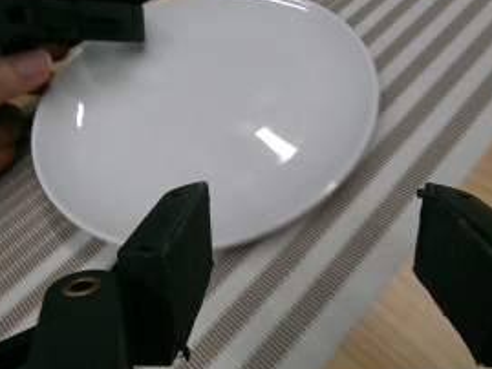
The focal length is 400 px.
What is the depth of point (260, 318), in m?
0.174
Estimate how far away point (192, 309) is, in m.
0.086
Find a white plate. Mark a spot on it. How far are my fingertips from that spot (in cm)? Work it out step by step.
Where the fingertips would meet: pixel (313, 229), depth ~ 11.2 cm
White plate: pixel (216, 108), depth ~ 25.6 cm
Forward = object depth - fingertip depth = 25.6 - 11.2 = 14.4 cm
Right of the fingertips ~ -5.1 cm
Down from the fingertips ~ -6.7 cm
Total distance = sqrt(forward**2 + right**2 + down**2) = sqrt(14.4**2 + (-5.1)**2 + (-6.7)**2) = 16.7 cm
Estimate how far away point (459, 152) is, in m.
0.207
